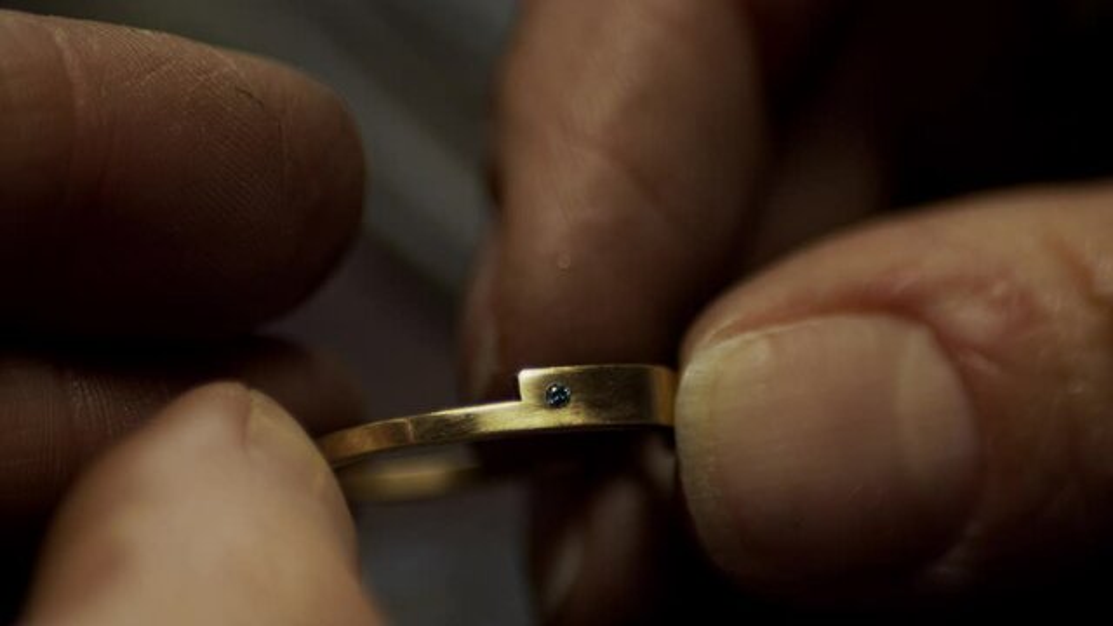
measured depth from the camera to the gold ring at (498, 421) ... 4 inches
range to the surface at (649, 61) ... 5 inches
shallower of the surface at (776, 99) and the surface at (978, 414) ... the surface at (978, 414)
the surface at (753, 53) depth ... 5 inches
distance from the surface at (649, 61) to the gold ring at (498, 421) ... 1 inch
